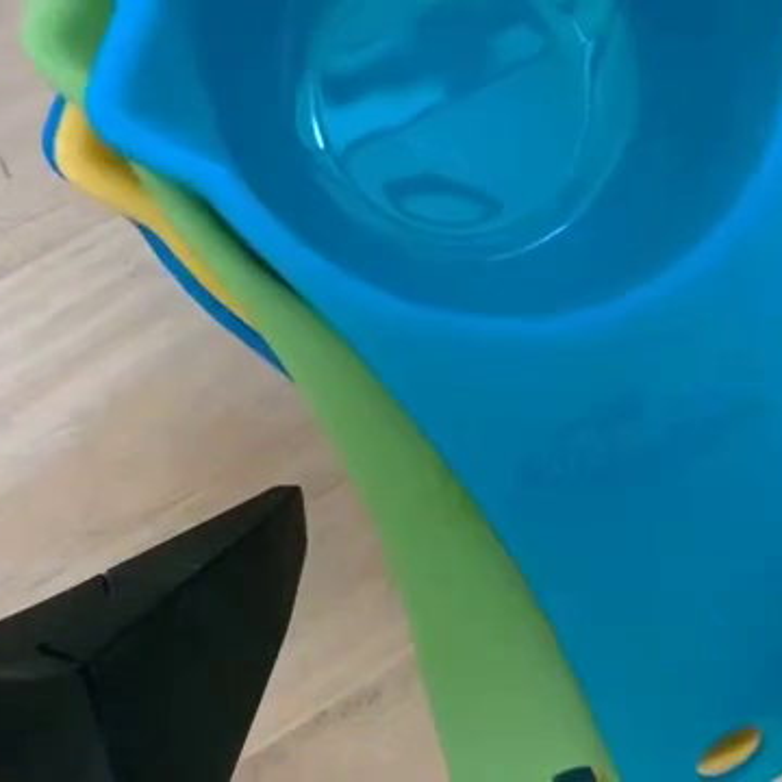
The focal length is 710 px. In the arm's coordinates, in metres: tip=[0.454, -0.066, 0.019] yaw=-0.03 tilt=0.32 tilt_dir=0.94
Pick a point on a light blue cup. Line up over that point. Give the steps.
Light blue cup: pixel (509, 172)
Spot straight below the gripper: (557, 520)
Error right in the image: about -0.006 m
Error up in the image: about 0.055 m
Image right, in the arm's axes = (cos(yaw), sin(yaw)) = (cos(-0.03), sin(-0.03)) = (1.000, -0.030)
Image up, in the arm's axes = (-sin(yaw), cos(yaw)) = (0.030, 1.000)
Move = error right * image right + error up * image up = -0.006 * (1.000, -0.030) + 0.055 * (0.030, 1.000) = (-0.004, 0.055) m
Goal = tip + move = (0.454, -0.066) + (-0.004, 0.055) = (0.450, -0.011) m
Distance to move = sqrt((-0.004)^2 + 0.055^2) = 0.055 m
Lined up before the move (within 0.02 m)? 0.055 >= 0.02, so no
